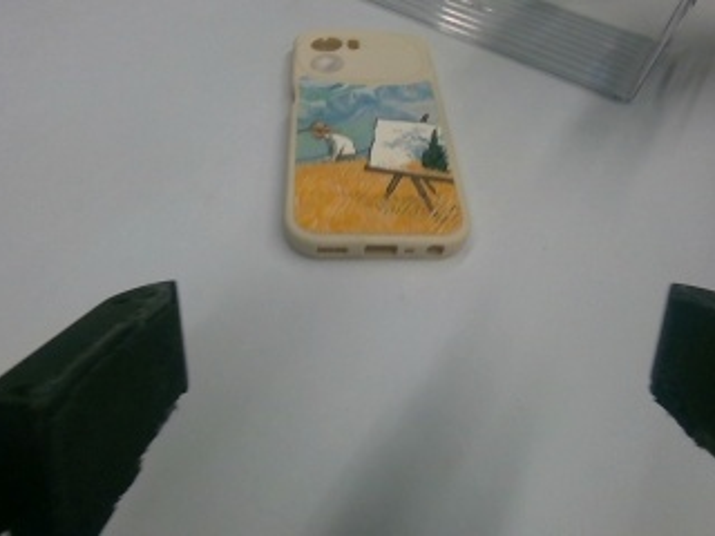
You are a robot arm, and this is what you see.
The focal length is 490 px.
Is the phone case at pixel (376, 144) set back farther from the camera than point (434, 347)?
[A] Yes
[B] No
A

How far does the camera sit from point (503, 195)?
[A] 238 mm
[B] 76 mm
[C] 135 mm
A

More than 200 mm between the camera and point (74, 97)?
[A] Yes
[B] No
A

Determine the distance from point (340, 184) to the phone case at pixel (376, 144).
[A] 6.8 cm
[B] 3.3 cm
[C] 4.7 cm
B

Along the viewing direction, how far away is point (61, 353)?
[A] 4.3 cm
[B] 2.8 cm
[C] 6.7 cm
C

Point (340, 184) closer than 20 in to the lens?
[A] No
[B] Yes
B

